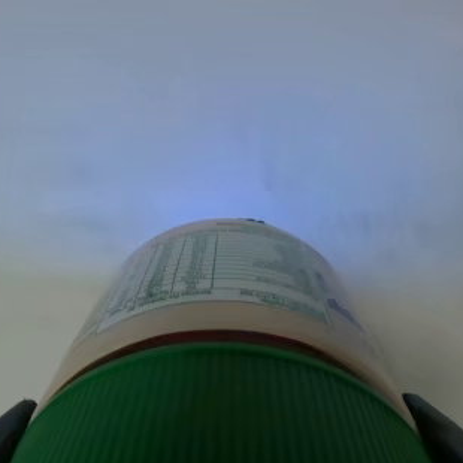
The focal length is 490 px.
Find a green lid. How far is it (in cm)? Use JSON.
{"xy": [211, 439], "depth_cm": 5.5}
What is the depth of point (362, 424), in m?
0.062
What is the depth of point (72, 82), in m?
0.156
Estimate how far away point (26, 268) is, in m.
0.208
